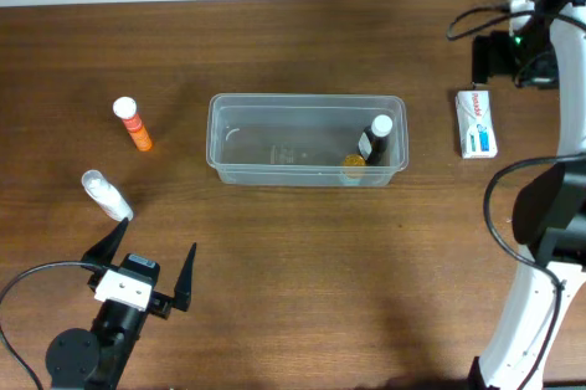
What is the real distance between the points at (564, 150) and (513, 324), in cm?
21.0
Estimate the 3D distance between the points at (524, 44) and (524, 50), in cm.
0.8
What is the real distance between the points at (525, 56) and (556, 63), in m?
0.067
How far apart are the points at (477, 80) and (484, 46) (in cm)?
5.0
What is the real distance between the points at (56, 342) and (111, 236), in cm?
16.1
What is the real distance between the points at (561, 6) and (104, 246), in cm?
59.6
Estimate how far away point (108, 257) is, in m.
0.751
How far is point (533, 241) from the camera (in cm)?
57.8
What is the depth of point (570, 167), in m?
0.521
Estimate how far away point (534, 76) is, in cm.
76.5
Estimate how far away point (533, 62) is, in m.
0.737
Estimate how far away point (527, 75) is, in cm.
76.6
